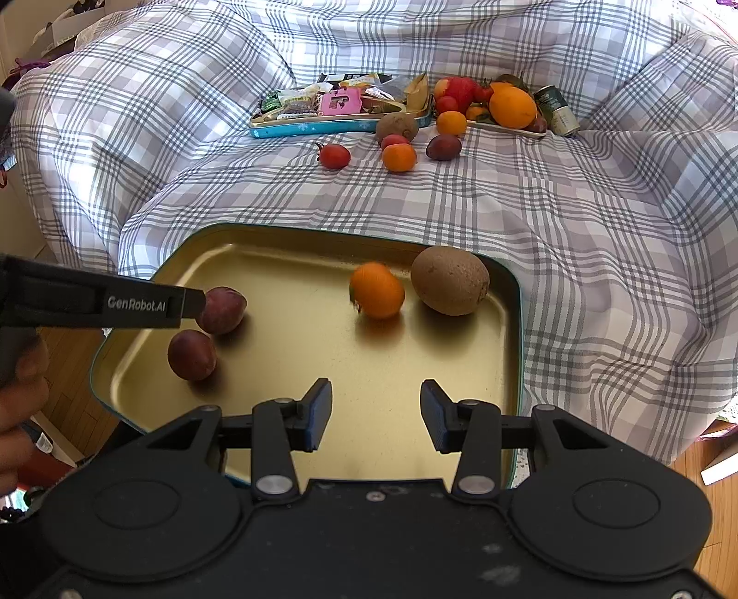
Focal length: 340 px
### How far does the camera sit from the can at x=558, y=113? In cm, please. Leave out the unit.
47.1

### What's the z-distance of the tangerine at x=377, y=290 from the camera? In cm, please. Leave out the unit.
24.1

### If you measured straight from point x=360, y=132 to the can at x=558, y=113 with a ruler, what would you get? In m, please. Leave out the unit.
0.349

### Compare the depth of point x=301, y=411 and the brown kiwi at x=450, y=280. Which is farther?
brown kiwi at x=450, y=280

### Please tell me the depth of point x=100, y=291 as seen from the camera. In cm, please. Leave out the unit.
8.6

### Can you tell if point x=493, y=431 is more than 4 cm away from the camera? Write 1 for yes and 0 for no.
1

